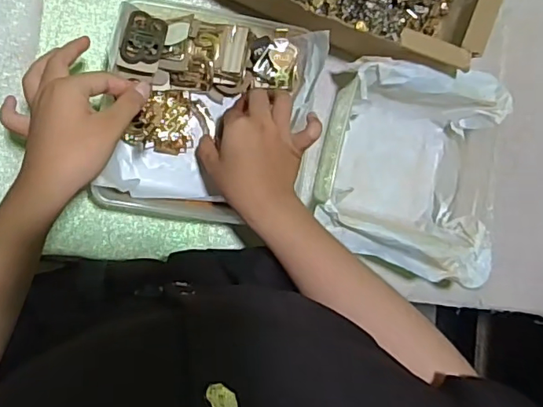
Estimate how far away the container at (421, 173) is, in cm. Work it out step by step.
Endpoints: (423, 66), (396, 270)
True size ≈ 21.6 cm
Apparent size = √((423 - 396)² + (270 - 66)²) = 206 px
Focal length ≈ 520 px
Depth = focal length × true size / apparent size = 520 × 21.6 / 206 = 54.5 cm
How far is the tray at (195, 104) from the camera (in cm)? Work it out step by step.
Endpoints: (106, 67), (313, 98)
True size ≈ 20.7 cm
Apparent size = √((313 - 106)² + (98 - 67)²) = 209 px
Depth = focal length × true size / apparent size = 520 × 20.7 / 209 = 51.5 cm
